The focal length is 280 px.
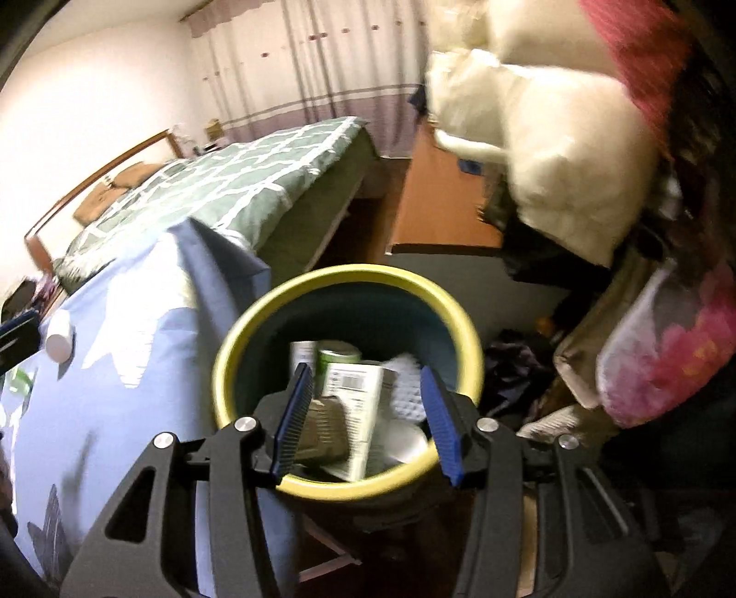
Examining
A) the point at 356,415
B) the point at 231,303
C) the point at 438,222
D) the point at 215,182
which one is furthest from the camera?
the point at 215,182

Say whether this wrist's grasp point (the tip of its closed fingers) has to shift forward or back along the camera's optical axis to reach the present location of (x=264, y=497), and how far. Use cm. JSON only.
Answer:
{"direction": "forward", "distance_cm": 5.2}

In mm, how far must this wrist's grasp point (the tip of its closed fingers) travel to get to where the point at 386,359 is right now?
227

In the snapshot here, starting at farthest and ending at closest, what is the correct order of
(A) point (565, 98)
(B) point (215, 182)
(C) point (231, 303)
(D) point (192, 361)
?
(B) point (215, 182) > (C) point (231, 303) > (D) point (192, 361) > (A) point (565, 98)

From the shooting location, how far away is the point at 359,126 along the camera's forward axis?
5.508 feet

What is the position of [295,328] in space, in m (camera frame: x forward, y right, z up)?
(0.318, -0.080, -0.031)

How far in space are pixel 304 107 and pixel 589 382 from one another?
3101mm

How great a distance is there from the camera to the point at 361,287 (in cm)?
30.6

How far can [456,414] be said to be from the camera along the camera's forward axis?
3.24 inches

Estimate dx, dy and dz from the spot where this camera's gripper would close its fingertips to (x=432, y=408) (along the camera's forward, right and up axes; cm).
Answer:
(-3.4, 2.3, -0.2)

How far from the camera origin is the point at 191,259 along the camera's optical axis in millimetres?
315

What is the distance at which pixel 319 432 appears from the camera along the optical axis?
229mm

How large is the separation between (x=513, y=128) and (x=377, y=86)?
2714 millimetres

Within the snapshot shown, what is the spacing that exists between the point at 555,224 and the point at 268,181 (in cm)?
98.6

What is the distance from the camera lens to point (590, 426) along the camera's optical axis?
0.669 ft

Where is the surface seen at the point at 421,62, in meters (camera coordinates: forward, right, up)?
(1.838, 0.510, 2.161)

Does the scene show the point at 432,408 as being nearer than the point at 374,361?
Yes

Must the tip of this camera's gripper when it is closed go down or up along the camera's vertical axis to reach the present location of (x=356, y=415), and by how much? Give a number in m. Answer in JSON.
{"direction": "down", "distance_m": 0.069}

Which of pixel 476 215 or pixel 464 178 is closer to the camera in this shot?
pixel 476 215

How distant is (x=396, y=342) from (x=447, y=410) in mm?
248

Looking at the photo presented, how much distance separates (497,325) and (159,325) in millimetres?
638

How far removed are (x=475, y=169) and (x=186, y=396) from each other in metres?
0.875

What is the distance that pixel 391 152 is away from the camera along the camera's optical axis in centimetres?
251.6

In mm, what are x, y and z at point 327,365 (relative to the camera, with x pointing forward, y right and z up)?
(305, -41, -70)

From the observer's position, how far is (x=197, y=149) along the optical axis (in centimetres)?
250.9

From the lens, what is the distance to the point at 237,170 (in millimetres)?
1250

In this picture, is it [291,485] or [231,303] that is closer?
[291,485]
